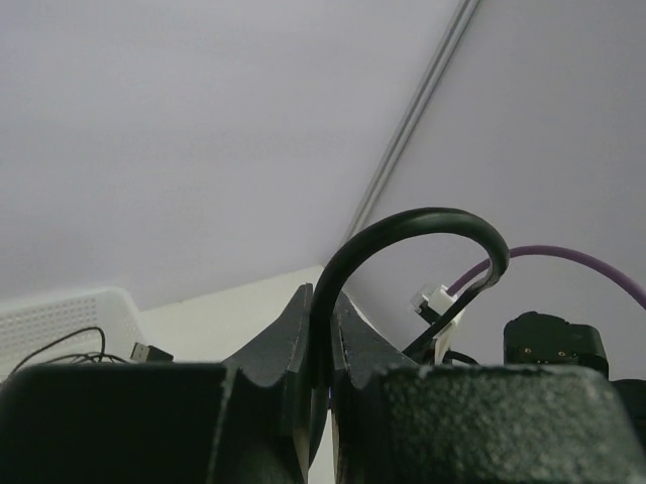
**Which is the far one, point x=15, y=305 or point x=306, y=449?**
Point x=15, y=305.

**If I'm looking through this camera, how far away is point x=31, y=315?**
61.5 centimetres.

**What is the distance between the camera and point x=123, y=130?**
52.9 centimetres.

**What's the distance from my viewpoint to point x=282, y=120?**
68.1 centimetres.

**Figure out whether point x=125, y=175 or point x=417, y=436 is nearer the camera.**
Point x=417, y=436.

